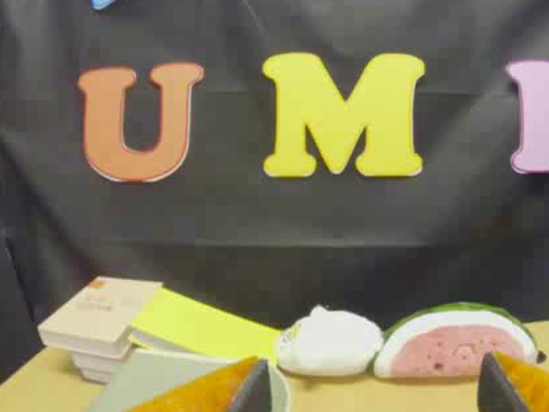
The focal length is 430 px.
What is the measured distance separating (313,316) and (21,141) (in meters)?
0.83

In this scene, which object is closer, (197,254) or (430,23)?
(430,23)

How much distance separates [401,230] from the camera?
84.5 centimetres

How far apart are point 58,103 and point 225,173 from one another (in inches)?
18.54

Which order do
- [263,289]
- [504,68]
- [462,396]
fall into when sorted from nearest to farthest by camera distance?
[462,396]
[504,68]
[263,289]

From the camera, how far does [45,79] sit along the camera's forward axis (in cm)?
88.1

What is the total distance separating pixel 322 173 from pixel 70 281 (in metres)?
0.71

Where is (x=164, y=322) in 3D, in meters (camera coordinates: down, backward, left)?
(0.215, -0.659, 0.189)

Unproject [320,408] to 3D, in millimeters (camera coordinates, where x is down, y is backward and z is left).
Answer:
(341, -558, -50)

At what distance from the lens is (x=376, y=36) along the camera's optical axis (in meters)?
0.77

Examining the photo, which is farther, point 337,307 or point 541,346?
point 337,307

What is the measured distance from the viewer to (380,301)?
2.894 ft

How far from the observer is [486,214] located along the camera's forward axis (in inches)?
31.92

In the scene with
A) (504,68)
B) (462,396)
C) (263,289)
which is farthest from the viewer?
(263,289)

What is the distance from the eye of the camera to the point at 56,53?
87.3cm

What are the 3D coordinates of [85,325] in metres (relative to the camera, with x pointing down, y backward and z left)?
(0.218, -0.621, 0.321)

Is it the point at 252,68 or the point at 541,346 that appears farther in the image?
the point at 252,68

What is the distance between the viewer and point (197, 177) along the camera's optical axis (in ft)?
2.92

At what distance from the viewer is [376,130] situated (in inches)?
32.08

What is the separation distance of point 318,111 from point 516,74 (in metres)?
0.43

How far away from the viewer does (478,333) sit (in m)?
0.57

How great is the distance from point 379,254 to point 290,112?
0.38 meters

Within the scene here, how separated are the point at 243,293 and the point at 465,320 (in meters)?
0.50
